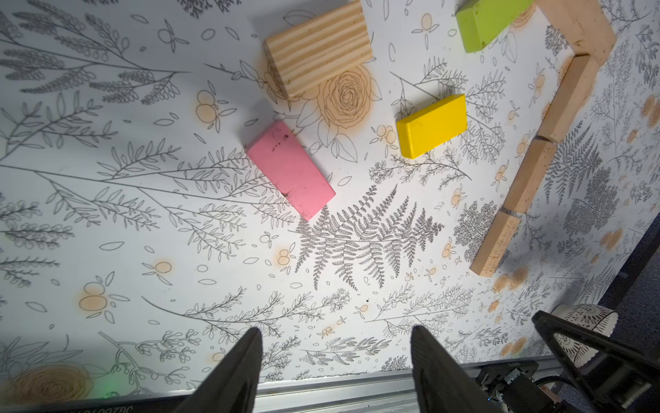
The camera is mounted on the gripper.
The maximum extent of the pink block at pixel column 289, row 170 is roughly 6.1 centimetres.
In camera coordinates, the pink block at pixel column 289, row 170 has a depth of 14.8 centimetres.
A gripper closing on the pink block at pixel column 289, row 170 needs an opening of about 2.8 centimetres.
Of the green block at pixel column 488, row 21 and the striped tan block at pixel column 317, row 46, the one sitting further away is the green block.
